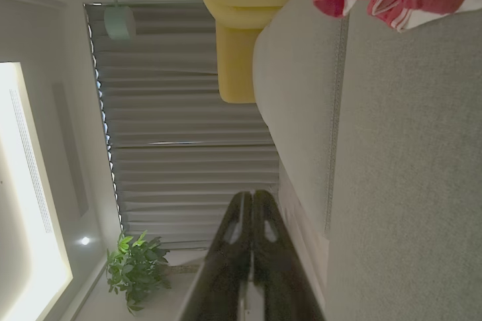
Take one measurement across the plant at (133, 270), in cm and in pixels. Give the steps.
Physical size ≈ 67.9 cm
Edge pixels: (109, 289), (163, 248)
Apparent size = √((163 - 109)² + (289 - 248)²) = 68 px
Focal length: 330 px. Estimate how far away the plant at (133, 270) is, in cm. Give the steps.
Distance from the camera = focal length × physical size / apparent size = 330 × 67.9 / 68 = 329.5 cm
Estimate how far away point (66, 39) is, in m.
3.359
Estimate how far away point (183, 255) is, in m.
4.033
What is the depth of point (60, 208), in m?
3.365
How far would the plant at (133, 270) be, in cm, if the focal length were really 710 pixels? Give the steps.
Distance from the camera = focal length × physical size / apparent size = 710 × 67.9 / 68 = 709.0 cm
